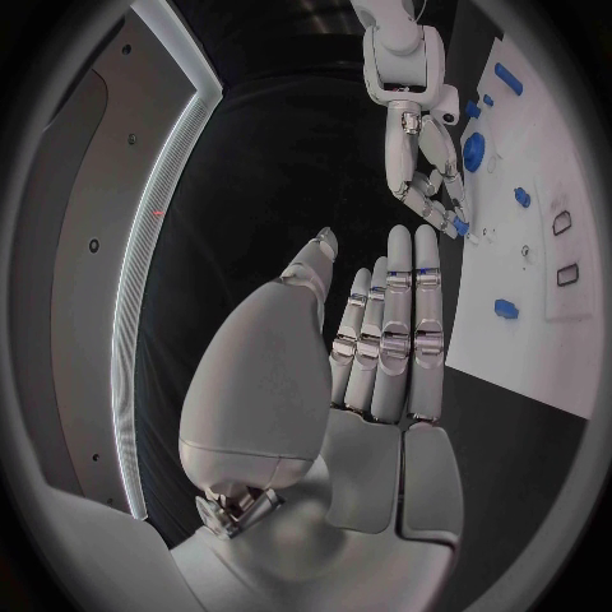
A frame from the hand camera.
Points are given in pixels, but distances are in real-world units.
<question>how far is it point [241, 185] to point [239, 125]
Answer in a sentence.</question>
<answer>Measured point to point, point [241, 185] and point [239, 125] are 41.7cm apart.</answer>
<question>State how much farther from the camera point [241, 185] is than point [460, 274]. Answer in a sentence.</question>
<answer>Measured from the camera, point [241, 185] sits behind point [460, 274] by 51.9cm.</answer>
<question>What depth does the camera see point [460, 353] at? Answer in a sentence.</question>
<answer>The camera is separated from point [460, 353] by 19.0cm.</answer>
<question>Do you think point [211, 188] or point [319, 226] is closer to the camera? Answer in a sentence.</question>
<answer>From the camera's viewpoint, the closer of point [211, 188] and point [319, 226] is point [319, 226].</answer>
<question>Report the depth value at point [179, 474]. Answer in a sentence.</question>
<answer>Seen from the camera, point [179, 474] lies at a depth of 70.7cm.</answer>
